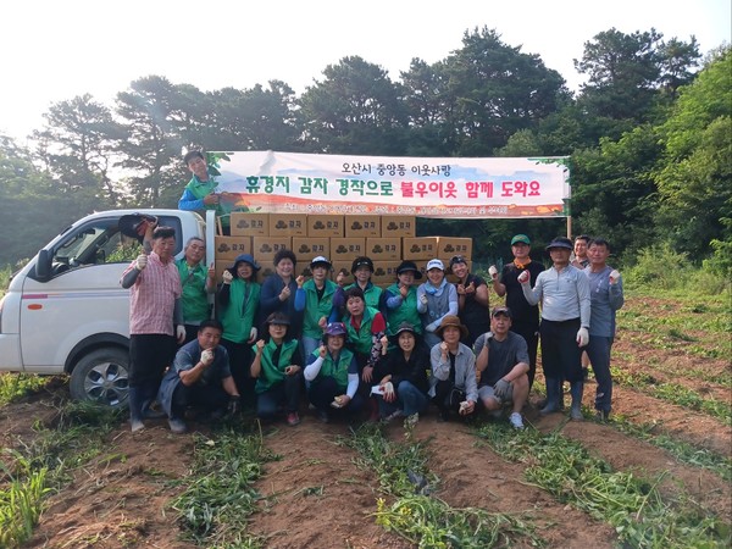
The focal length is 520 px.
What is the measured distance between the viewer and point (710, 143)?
8.41m

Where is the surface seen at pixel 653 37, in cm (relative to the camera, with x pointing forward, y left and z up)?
(2838, -1558, 1286)

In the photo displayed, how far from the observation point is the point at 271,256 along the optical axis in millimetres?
5641

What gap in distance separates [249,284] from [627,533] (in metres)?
3.71

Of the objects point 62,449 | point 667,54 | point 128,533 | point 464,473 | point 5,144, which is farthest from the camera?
point 5,144

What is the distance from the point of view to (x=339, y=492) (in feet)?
11.4

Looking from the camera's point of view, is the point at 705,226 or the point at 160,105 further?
the point at 160,105

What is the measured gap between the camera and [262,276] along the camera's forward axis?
556 centimetres

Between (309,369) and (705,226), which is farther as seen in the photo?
(705,226)

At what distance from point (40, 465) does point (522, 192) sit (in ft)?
20.0

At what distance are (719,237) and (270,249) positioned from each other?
1268 cm

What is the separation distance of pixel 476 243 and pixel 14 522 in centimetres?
2139

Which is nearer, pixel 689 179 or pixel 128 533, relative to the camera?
pixel 128 533

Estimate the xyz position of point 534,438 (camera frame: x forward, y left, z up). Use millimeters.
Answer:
(4422, -1428, -1386)

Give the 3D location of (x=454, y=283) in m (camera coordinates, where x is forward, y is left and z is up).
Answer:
(5.73, -0.97, -0.10)

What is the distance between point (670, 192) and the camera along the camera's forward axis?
15734mm

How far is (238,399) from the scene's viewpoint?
4.97 metres

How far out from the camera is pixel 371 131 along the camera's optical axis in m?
28.3

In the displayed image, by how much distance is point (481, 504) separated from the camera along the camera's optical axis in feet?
10.8

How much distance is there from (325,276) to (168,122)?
28195 mm

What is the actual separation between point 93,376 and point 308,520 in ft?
10.2

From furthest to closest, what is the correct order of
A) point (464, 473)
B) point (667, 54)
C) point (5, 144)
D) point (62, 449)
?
point (5, 144), point (667, 54), point (62, 449), point (464, 473)

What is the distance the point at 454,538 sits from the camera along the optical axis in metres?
2.86
